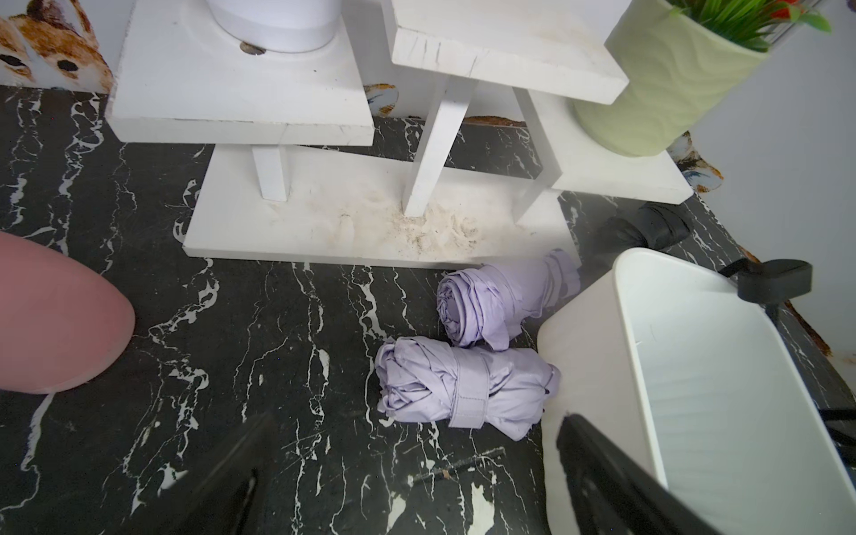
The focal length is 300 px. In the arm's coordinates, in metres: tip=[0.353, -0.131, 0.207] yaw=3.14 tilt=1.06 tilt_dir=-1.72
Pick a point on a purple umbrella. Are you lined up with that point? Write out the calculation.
Purple umbrella: at (441, 381)
Going straight down, the gripper lands at: (359, 452)
Offset right in the picture ≈ 0.056 m
Offset up in the picture ≈ 0.044 m
Picture right, in the arm's axes = (cos(yaw), sin(yaw)) = (cos(3.14), sin(3.14)) = (-1.000, 0.002)
Picture up, in the arm's axes = (-sin(yaw), cos(yaw)) = (-0.002, -1.000)
Move = offset right * picture right + offset up * picture up = 0.056 * (-1.000, 0.002) + 0.044 * (-0.002, -1.000) = (-0.056, -0.044) m
New position = tip + move = (0.353, -0.131) + (-0.056, -0.044) = (0.297, -0.175) m
Length of the move = sqrt((-0.056)^2 + (-0.044)^2) = 0.071 m
Lined up (within 0.02 m)? 0.071 >= 0.02, so no
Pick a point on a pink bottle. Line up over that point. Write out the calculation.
Pink bottle: at (67, 316)
Going straight down, the gripper lands at: (359, 452)
Offset right in the picture ≈ -0.199 m
Offset up in the picture ≈ 0.066 m
Picture right, in the arm's axes = (cos(yaw), sin(yaw)) = (cos(3.14), sin(3.14)) = (-1.000, 0.002)
Picture up, in the arm's axes = (-sin(yaw), cos(yaw)) = (-0.002, -1.000)
Move = offset right * picture right + offset up * picture up = -0.199 * (-1.000, 0.002) + 0.066 * (-0.002, -1.000) = (0.199, -0.066) m
New position = tip + move = (0.353, -0.131) + (0.199, -0.066) = (0.552, -0.197) m
Length of the move = sqrt(0.199^2 + (-0.066)^2) = 0.210 m
Lined up to begin with (within 0.02 m)? 0.210 >= 0.02, so no
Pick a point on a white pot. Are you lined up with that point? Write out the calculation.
White pot: at (277, 25)
Going straight down, the gripper lands at: (359, 452)
Offset right in the picture ≈ -0.095 m
Offset up in the picture ≈ 0.225 m
Picture right, in the arm's axes = (cos(yaw), sin(yaw)) = (cos(3.14), sin(3.14)) = (-1.000, 0.002)
Picture up, in the arm's axes = (-sin(yaw), cos(yaw)) = (-0.002, -1.000)
Move = offset right * picture right + offset up * picture up = -0.095 * (-1.000, 0.002) + 0.225 * (-0.002, -1.000) = (0.095, -0.225) m
New position = tip + move = (0.353, -0.131) + (0.095, -0.225) = (0.448, -0.356) m
Length of the move = sqrt(0.095^2 + (-0.225)^2) = 0.244 m
Lined up (within 0.02 m)? 0.244 >= 0.02, so no
